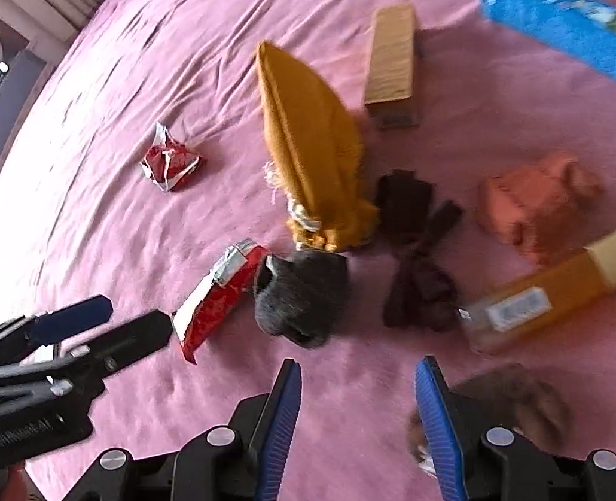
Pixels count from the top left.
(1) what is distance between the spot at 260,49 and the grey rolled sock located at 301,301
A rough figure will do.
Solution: 15 centimeters
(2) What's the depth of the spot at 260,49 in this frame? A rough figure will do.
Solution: 20 centimeters
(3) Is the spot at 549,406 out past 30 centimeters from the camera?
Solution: no
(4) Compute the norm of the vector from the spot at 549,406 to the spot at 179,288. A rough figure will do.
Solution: 30 centimeters
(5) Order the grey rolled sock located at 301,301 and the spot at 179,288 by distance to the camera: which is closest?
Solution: the grey rolled sock located at 301,301
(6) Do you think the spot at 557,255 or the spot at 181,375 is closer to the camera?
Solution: the spot at 557,255
